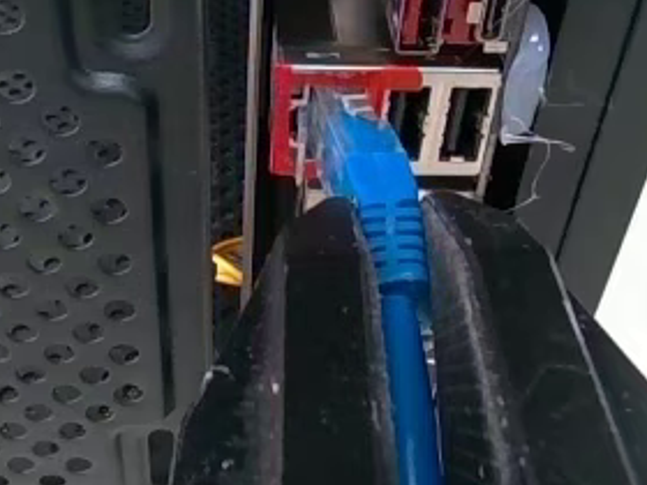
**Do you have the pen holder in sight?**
no

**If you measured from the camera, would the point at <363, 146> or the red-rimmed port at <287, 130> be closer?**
The point at <363, 146> is closer to the camera.

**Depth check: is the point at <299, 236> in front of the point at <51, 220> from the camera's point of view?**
yes

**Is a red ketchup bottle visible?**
no

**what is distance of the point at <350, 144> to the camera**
11cm or so.

